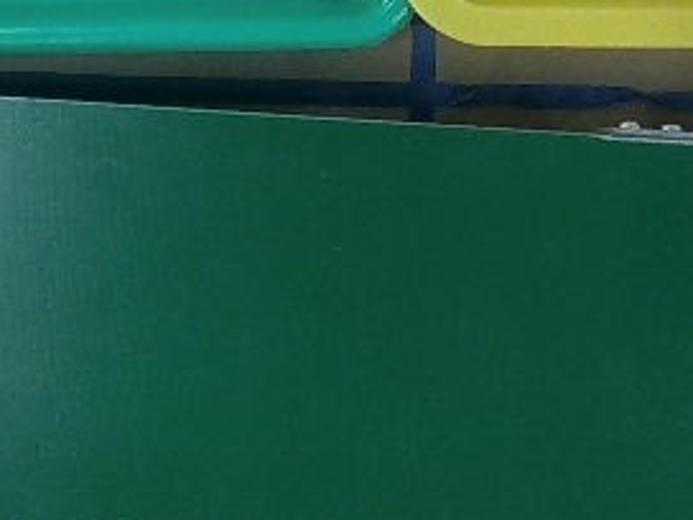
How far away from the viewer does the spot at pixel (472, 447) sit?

0.416 m

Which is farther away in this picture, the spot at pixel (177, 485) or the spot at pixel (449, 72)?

The spot at pixel (449, 72)

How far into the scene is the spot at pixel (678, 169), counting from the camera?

0.411 m

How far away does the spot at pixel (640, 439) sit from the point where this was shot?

0.419 m

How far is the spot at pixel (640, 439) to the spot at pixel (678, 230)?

0.074 m

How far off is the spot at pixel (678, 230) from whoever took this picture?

0.413 m

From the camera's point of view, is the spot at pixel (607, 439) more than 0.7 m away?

Nope

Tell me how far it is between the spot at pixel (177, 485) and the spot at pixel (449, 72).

0.194 m

